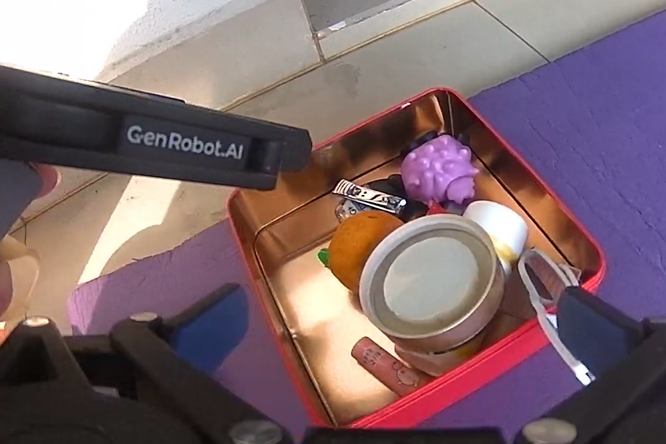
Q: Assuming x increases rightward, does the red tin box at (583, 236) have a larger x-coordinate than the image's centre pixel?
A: yes
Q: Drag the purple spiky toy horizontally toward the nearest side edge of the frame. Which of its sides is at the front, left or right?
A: right
